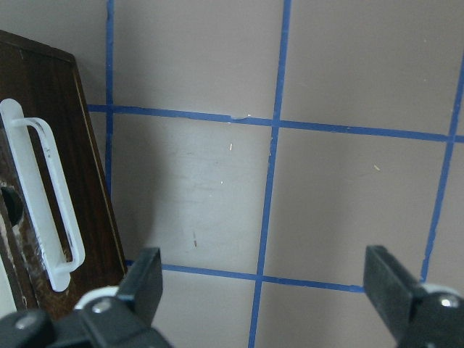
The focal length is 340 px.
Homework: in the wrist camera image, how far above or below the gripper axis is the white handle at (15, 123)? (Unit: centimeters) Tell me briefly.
Around 5cm up, I think.
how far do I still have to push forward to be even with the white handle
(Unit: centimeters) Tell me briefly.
Something like 17cm.
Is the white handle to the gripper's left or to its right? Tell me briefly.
Left for the white handle.
